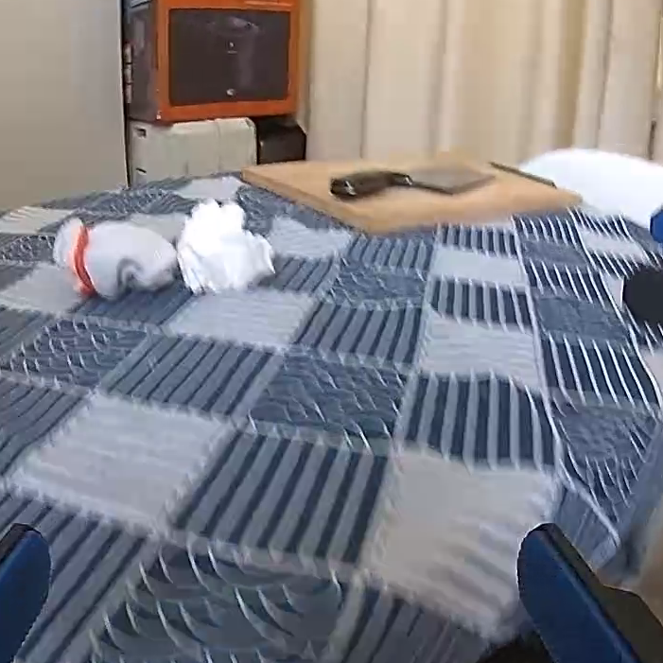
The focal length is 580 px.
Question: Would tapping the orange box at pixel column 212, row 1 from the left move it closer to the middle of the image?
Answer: yes

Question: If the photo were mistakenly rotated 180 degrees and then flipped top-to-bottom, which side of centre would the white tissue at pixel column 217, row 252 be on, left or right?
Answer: right

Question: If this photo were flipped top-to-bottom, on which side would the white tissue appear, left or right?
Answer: left

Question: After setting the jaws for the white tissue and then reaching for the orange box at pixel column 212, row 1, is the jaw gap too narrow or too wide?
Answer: too narrow

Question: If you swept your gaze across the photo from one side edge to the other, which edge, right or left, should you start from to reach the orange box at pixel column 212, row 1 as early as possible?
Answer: left

